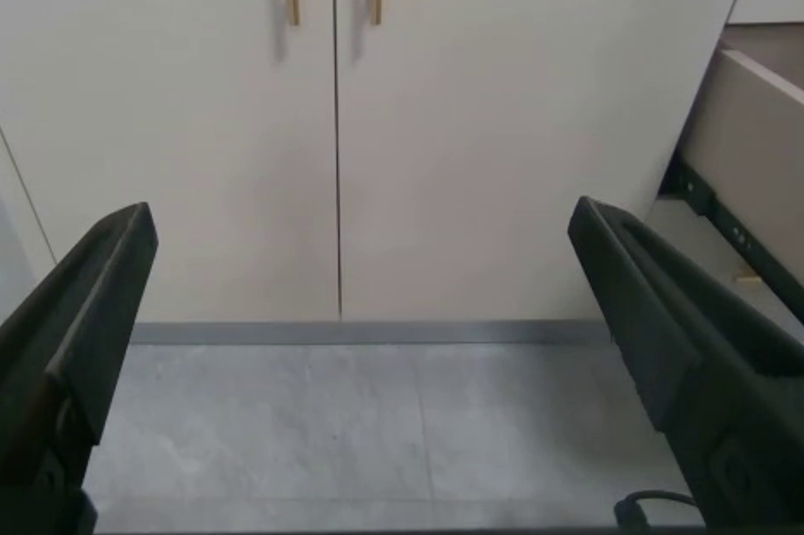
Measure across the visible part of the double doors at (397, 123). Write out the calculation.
Physical size ≈ 77.0 cm
Opposite edges: (0, 123), (682, 123)
Apparent size = 682 - 0 = 682 px
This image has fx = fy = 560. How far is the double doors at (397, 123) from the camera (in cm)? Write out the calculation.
Distance from the camera = focal length * physical size / apparent size = 560 * 77.0 / 682 = 63.2 cm
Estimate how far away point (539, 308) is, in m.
0.80
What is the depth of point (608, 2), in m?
0.54
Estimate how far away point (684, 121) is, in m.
0.61
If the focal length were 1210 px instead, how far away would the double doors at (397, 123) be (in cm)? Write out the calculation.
Distance from the camera = focal length * physical size / apparent size = 1210 * 77.0 / 682 = 136.6 cm
